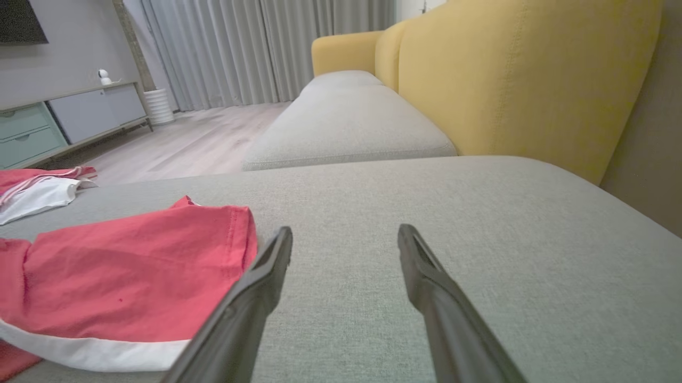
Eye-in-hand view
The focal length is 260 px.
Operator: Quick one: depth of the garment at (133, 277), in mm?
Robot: 214
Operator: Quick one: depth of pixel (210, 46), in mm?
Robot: 3239
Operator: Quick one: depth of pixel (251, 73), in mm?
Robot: 3400
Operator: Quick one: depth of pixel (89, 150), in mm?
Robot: 2300
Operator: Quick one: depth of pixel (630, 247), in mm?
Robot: 237
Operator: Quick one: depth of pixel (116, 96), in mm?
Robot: 2239
